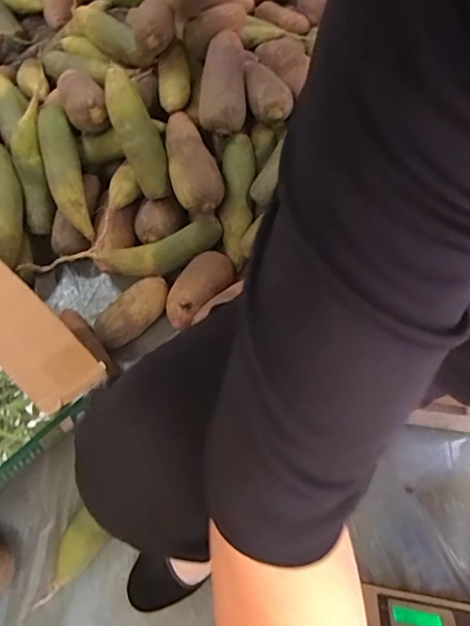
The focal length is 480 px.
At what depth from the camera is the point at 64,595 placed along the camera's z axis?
2.099ft

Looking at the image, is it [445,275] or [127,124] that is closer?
[445,275]

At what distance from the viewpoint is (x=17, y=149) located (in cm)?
78.0

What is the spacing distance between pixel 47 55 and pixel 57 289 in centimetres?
45.1

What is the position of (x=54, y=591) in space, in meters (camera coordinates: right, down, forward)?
(-0.242, 0.374, 0.642)

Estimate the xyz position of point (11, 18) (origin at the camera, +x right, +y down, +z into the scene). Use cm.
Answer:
(-48.3, -63.7, 103.2)

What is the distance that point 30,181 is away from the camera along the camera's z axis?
0.789m

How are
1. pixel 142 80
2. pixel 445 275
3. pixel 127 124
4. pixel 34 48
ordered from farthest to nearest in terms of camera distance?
pixel 34 48 > pixel 142 80 > pixel 127 124 > pixel 445 275

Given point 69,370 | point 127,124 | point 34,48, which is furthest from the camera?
point 34,48

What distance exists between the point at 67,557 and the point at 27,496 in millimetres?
141

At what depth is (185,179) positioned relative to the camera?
719 millimetres

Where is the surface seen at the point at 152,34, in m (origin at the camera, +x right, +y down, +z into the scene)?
(-0.128, -0.432, 0.741)

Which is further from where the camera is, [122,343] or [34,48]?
[34,48]

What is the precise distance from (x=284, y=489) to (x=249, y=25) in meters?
1.023

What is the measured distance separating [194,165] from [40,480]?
1.755 ft

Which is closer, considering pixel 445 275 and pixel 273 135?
pixel 445 275

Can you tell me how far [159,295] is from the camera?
770 mm

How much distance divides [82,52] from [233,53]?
34.0 centimetres

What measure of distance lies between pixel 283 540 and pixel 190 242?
0.632 m

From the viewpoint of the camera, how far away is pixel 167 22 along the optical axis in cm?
76.3

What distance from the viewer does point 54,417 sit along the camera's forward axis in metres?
0.595

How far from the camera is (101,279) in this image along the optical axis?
840 mm

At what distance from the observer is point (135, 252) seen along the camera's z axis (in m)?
0.750
